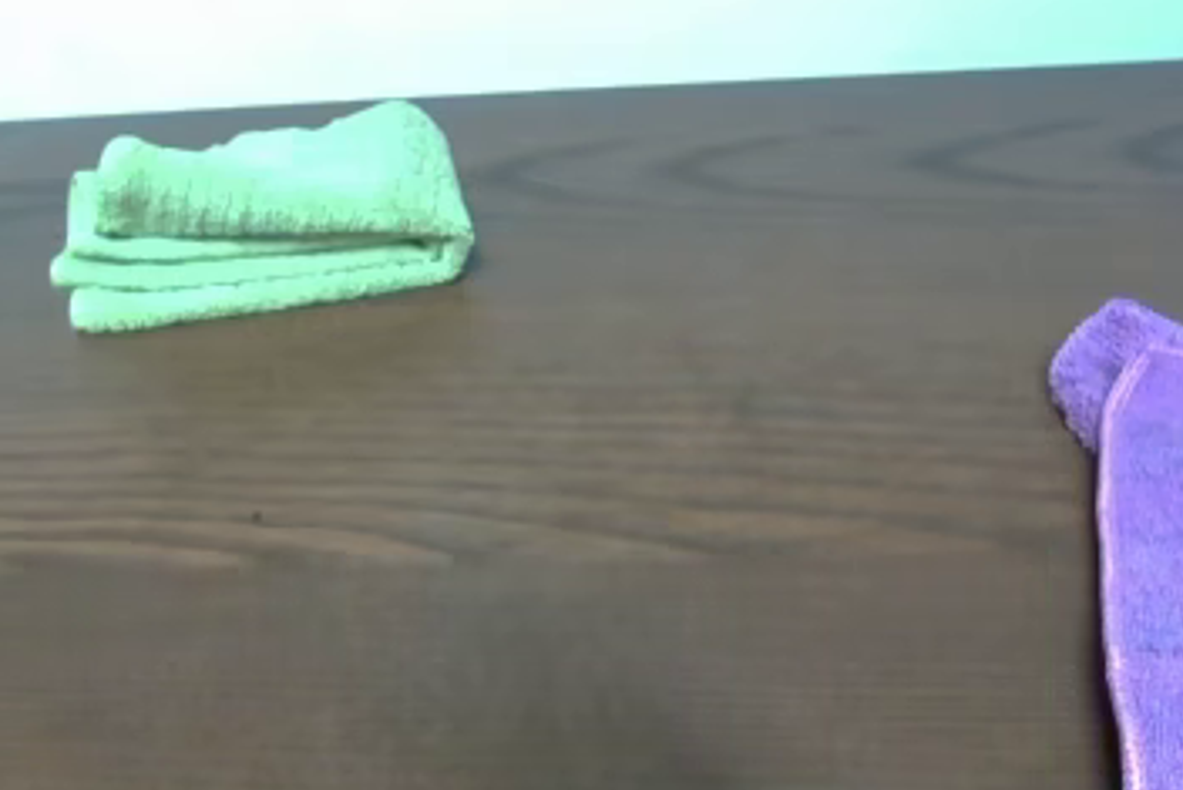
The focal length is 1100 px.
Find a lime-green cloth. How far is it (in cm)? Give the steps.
Pixel: (294, 216)
Edge pixels: (67, 241), (460, 187)
Apparent span = √((460 − 67)² + (241 − 187)²) = 397 px
Actual span ≈ 15.4 cm
Distance = focal length × actual span / apparent span = 1100 × 15.4 / 397 = 42.7 cm
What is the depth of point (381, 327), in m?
0.422
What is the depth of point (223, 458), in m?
0.368
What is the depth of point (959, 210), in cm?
45.8
